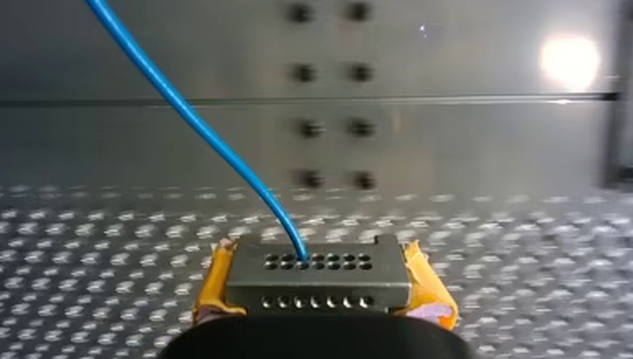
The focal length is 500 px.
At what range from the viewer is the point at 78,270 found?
0.323m

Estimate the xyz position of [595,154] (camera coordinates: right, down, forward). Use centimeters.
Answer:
(14.8, -1.3, 26.8)

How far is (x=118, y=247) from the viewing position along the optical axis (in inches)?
12.42

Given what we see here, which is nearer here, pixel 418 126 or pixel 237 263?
pixel 237 263

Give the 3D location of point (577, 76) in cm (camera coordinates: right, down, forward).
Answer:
(13.3, -5.2, 25.8)

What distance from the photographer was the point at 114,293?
1.067 ft

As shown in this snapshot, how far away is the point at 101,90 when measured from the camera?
287 millimetres

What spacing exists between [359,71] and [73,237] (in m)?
0.208

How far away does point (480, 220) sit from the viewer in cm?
28.5

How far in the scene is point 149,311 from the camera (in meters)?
0.326

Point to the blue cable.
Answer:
(187,113)

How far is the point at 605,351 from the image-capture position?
0.299m

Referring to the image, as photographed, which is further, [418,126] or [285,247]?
[418,126]

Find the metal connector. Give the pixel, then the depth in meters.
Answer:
(319, 283), 0.108 meters

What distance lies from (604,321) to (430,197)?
0.417 ft

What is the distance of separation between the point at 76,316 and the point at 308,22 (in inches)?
9.68

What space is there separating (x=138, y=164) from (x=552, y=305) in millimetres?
260

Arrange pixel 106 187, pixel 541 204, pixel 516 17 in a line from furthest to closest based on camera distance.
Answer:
pixel 106 187, pixel 541 204, pixel 516 17

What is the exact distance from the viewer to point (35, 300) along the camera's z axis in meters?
0.333
